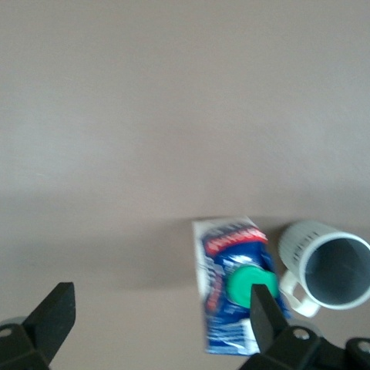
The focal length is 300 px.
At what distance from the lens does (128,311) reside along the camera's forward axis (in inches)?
16.76

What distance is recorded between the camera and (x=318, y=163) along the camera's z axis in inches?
15.97

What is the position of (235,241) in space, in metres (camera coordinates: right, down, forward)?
(0.040, 0.045, 0.239)

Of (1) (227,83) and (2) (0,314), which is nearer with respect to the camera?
(1) (227,83)

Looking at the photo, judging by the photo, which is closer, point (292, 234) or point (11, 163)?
point (292, 234)

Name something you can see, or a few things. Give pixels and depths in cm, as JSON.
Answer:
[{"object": "milk", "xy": [234, 297], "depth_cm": 21.7}, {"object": "cup", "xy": [333, 266], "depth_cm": 39.6}]

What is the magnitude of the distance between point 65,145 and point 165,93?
15.6cm

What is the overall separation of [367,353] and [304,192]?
335 millimetres

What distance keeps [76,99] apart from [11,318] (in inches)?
13.05

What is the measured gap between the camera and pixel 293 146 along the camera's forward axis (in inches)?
15.96

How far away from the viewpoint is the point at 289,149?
406 mm

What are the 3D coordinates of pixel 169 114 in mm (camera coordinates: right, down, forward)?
(-22, -96, 407)

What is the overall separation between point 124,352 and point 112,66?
1.335ft

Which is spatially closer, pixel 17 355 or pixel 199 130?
pixel 17 355

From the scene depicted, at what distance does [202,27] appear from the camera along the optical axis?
399mm

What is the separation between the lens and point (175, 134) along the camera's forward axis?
40.9 centimetres

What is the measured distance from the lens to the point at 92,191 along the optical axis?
1.367 ft

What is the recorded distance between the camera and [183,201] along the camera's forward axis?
41.4cm
